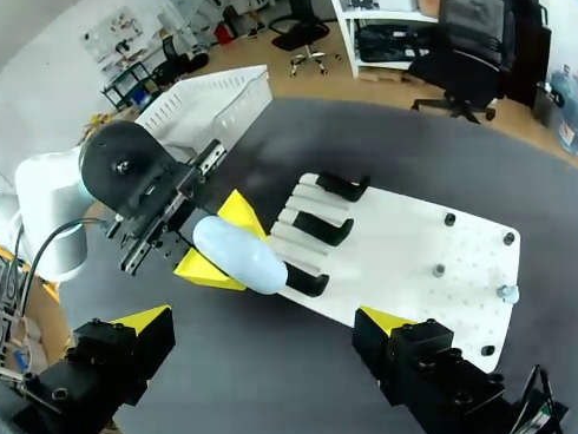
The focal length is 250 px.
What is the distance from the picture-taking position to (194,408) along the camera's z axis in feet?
0.70

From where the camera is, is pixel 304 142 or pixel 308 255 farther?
pixel 304 142

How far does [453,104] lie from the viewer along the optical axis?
45.87 inches

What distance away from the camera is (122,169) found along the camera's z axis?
15.5 cm

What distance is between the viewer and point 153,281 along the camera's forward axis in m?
0.33

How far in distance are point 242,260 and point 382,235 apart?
188 mm

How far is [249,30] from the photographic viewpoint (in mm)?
3470

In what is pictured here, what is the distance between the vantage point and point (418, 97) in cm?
144.6

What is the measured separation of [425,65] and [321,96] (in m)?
0.91

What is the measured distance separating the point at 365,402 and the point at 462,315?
0.407 ft

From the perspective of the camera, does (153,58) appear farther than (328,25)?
Yes

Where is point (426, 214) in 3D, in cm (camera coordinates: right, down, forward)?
(15.5, -0.4, 25.1)

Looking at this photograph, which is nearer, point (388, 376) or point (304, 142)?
point (388, 376)

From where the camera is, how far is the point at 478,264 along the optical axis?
201 mm

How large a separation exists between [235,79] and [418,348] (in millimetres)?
585

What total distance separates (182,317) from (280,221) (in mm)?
181

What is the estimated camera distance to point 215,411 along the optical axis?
0.683ft

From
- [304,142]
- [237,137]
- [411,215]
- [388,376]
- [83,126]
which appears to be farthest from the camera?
[83,126]

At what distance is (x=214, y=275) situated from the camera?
13.7cm

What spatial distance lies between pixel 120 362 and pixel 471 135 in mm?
439

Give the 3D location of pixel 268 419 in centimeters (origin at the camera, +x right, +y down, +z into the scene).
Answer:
(-1.7, 20.6, 19.2)

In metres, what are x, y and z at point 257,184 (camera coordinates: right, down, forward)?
(-0.046, -0.048, 0.369)

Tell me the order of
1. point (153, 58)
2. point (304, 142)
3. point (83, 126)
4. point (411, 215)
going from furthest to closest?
point (153, 58)
point (83, 126)
point (304, 142)
point (411, 215)
